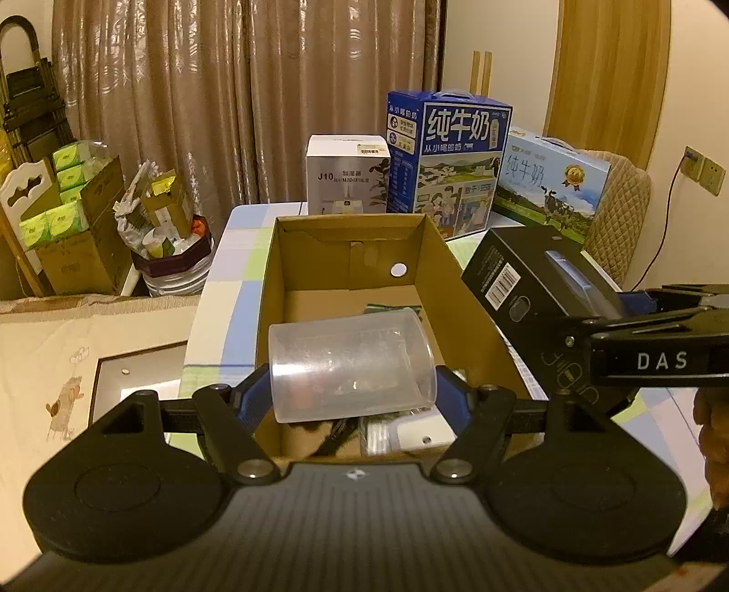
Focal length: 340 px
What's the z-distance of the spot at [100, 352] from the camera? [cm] 71.4 cm.
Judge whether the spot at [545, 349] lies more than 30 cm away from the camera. Nope.
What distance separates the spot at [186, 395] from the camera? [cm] 36.7 cm.
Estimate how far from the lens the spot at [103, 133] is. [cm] 120.3 cm.
